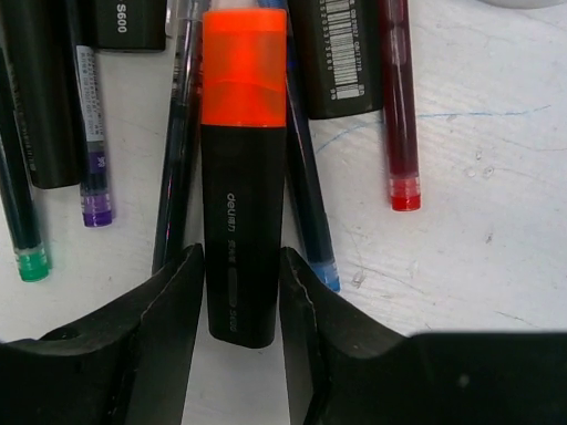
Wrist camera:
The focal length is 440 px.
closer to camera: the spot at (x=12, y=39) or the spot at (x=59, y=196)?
the spot at (x=12, y=39)
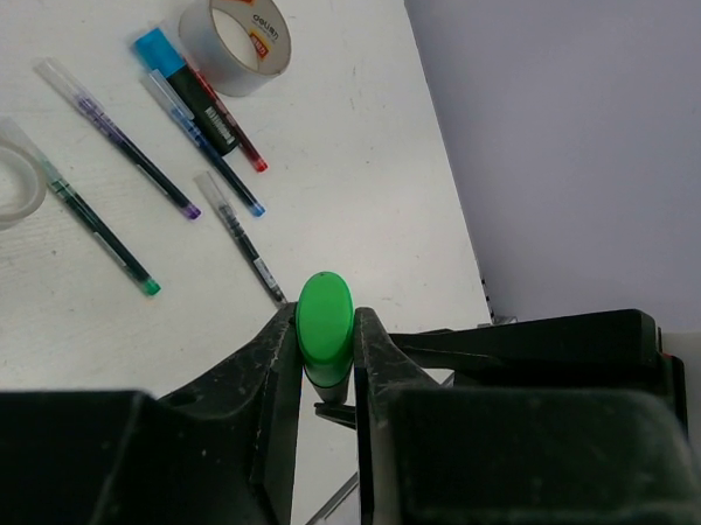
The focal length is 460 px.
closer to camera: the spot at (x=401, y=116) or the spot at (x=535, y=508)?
the spot at (x=535, y=508)
